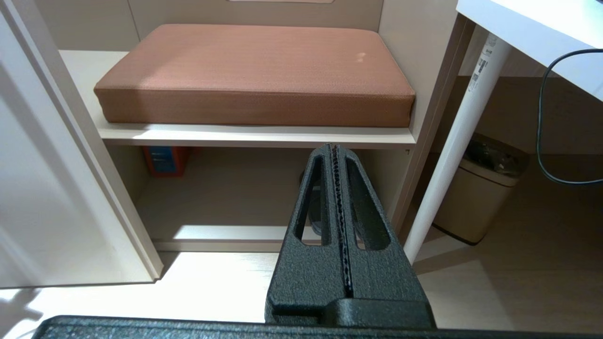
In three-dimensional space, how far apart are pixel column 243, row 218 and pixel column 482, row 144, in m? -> 0.706 m
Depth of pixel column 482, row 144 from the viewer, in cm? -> 81.6 cm
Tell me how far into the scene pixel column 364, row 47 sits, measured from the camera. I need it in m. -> 0.806 m
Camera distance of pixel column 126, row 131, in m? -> 0.645 m
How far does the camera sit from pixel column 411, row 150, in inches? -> 26.1 in
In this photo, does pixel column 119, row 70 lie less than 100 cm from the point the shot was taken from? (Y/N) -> Y
